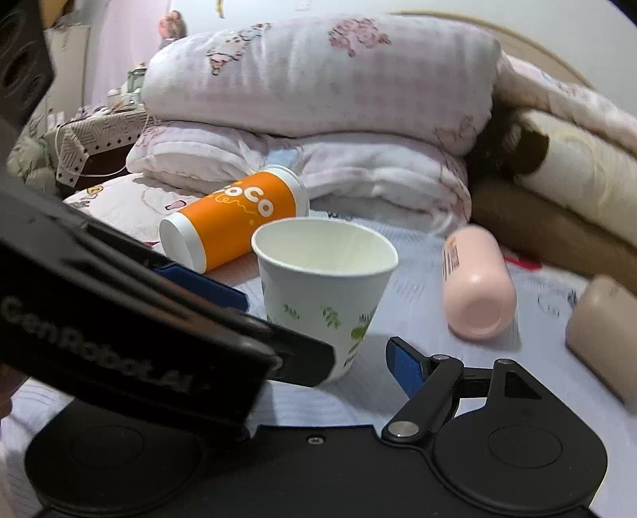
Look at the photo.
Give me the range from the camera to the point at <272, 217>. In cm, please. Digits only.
27.1

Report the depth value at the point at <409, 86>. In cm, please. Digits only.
29.9

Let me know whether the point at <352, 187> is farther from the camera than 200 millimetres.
Yep

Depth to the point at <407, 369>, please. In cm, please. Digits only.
10.5

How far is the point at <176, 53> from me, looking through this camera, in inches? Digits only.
15.0

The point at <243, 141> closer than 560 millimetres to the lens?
Yep

